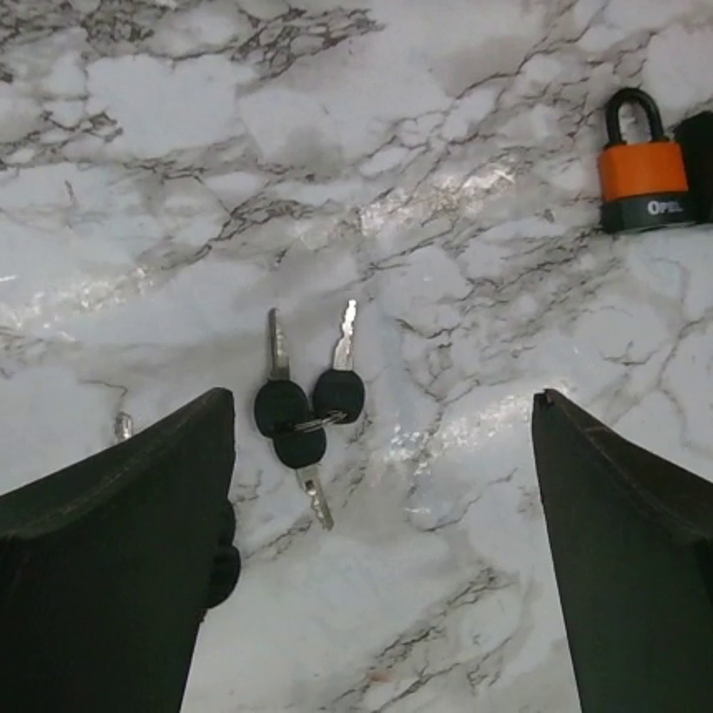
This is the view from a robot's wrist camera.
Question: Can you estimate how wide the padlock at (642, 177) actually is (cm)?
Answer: roughly 4.2 centimetres

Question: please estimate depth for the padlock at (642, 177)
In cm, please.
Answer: roughly 31.4 centimetres

